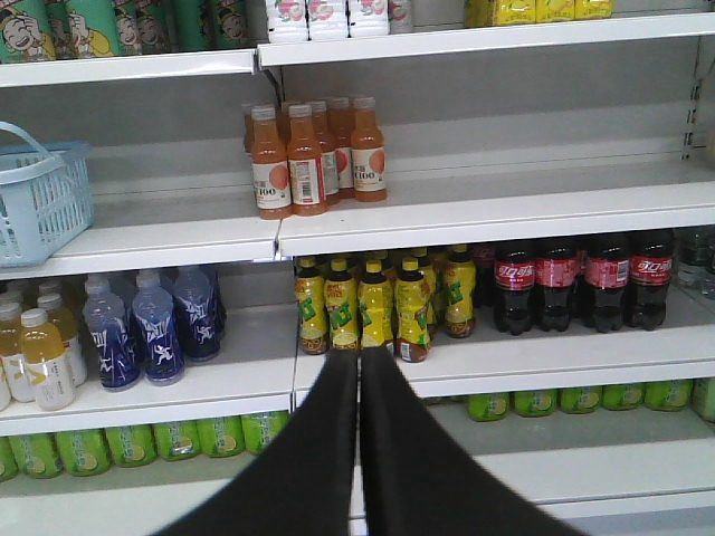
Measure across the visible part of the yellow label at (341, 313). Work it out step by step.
Physical span ≈ 5.6 cm
Endpoints: (327, 314), (356, 312)
Span in the image = sqrt((356 - 327)^2 + (314 - 312)^2) = 29 px
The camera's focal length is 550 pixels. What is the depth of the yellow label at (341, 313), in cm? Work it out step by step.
Depth = focal length * physical span / span in the image = 550 * 5.6 / 29 = 106.2 cm
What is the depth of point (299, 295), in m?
1.08
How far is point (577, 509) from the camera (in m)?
1.05
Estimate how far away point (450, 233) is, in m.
0.92
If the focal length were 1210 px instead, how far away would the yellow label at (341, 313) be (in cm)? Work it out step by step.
Depth = focal length * physical span / span in the image = 1210 * 5.6 / 29 = 233.7 cm
